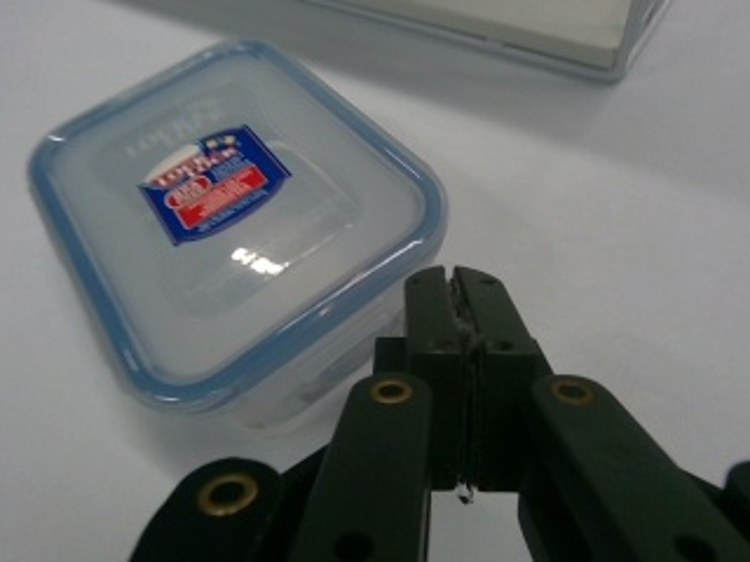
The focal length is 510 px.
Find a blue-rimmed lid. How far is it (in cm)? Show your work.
Pixel: (233, 221)
Edges: (89, 295), (380, 133)
Size in pixels = sqrt((380 - 89)^2 + (295 - 133)^2) = 333 px
Actual size: about 9.3 cm
Depth = focal length * actual size / size in pixels = 510 * 9.3 / 333 = 14.2 cm
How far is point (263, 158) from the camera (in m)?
0.154
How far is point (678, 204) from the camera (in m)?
0.185
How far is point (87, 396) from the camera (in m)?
0.174
